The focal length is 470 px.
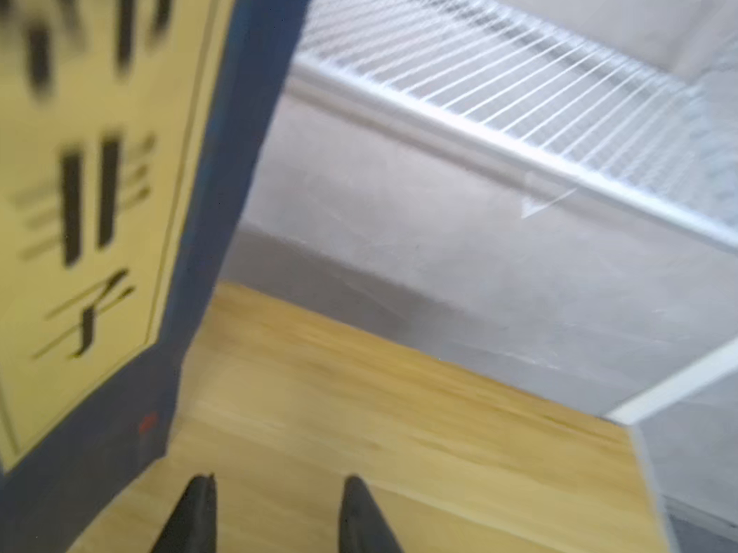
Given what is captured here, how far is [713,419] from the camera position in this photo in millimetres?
450

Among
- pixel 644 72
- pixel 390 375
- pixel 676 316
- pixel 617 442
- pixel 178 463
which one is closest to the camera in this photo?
pixel 178 463

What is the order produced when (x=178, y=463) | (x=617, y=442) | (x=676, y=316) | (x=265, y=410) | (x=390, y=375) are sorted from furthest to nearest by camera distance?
(x=676, y=316) > (x=617, y=442) > (x=390, y=375) > (x=265, y=410) > (x=178, y=463)

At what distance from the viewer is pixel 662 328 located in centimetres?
39.4

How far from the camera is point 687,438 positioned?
47.2 centimetres

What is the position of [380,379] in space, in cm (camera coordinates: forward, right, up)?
(19.5, 0.2, -3.7)

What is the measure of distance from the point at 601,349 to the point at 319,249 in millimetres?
233

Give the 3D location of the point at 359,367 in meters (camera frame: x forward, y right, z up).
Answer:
(0.194, -0.006, -0.033)

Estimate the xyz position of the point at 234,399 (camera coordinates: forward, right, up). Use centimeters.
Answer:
(16.5, -4.9, -4.0)

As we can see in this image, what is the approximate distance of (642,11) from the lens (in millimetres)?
252

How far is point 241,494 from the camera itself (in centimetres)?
14.9

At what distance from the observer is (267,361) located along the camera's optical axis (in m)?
0.179

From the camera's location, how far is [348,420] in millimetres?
179

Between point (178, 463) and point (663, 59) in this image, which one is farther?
point (663, 59)

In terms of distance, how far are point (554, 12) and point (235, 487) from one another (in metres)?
0.257

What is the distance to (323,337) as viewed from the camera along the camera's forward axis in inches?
7.70

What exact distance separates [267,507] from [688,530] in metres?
0.482

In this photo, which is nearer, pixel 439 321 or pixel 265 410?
pixel 265 410

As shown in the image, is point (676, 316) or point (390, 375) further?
point (676, 316)

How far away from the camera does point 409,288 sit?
404 mm

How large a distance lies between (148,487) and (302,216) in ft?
0.837

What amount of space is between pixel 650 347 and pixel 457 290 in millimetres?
145

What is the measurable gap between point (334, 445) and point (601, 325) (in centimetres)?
29.5
